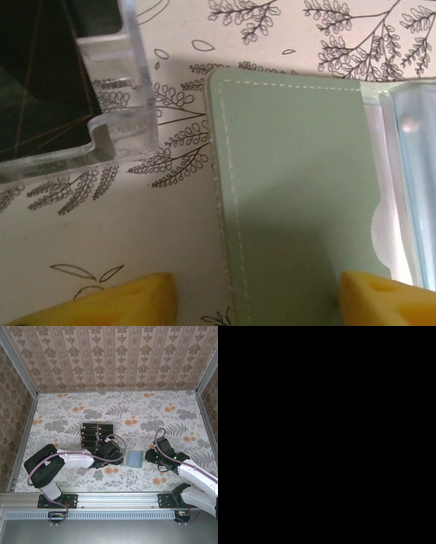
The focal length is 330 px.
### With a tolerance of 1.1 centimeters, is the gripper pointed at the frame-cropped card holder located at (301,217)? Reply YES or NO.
NO.

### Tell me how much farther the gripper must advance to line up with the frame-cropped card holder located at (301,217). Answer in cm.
About 0.5 centimeters.

